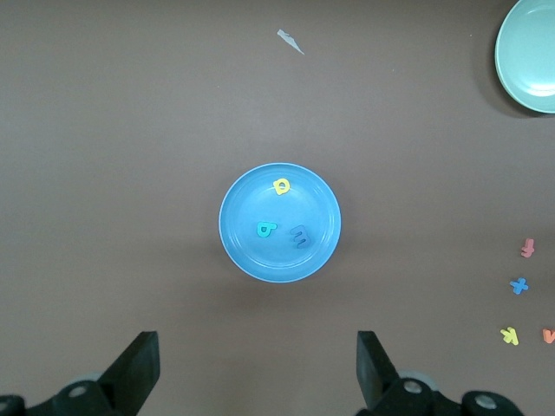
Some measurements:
Question: How far would my fingertips travel in a straight line to get to the blue plate located at (280,216) (m)?
Answer: Estimated at 0.403 m.

